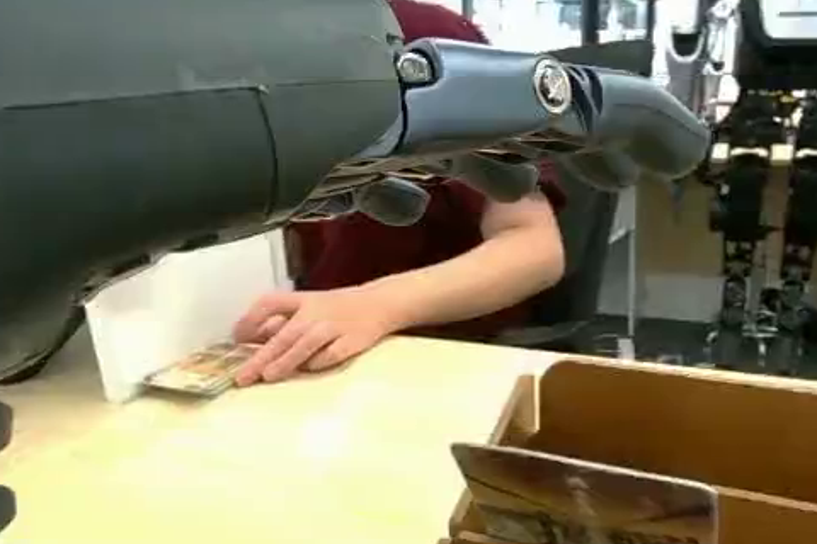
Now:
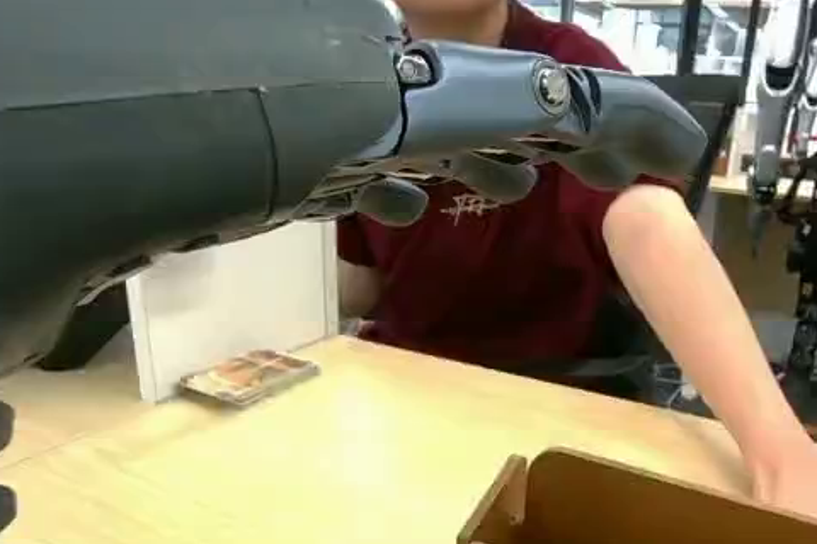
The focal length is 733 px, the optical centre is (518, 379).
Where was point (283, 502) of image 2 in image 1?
[269, 479]
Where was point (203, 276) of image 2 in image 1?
[160, 277]
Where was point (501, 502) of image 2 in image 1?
[518, 414]
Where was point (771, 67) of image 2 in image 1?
[677, 34]
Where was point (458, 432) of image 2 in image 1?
[426, 401]
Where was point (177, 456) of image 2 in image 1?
[154, 449]
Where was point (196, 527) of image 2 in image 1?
[189, 511]
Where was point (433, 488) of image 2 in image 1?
[412, 452]
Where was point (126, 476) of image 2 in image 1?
[106, 473]
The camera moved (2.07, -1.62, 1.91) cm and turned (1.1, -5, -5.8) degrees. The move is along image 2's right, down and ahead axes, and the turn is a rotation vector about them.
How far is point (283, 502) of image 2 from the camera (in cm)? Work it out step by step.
In image 1: (269, 479)
Lens distortion: small
Without the rotation = (269, 479) rotated by (-1.1, 5, 5.8) degrees = (329, 469)
Parallax in x = 329 - 283 = 46 px
Pixels from centre = 329 - 518 = -189 px
Depth = (focal length * move right - pixels from centre * move ahead) / parallax = (733 * 2.07 - (-189) * 1.91) / 46 = (1517.31 - (-360.99)) / 46 = 1878.3 / 46 = 40.8 cm
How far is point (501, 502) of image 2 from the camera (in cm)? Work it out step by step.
In image 1: (518, 414)
Lens distortion: small
Without the rotation = (518, 414) rotated by (-1.1, 5, 5.8) degrees = (578, 431)
Parallax in x = 578 - 501 = 77 px
Pixels from centre = 578 - 518 = 60 px
Depth = (focal length * move right - pixels from centre * move ahead) / parallax = (733 * 2.07 - 60 * 1.91) / 77 = (1517.31 - 114.6) / 77 = 1402.71 / 77 = 18.2 cm
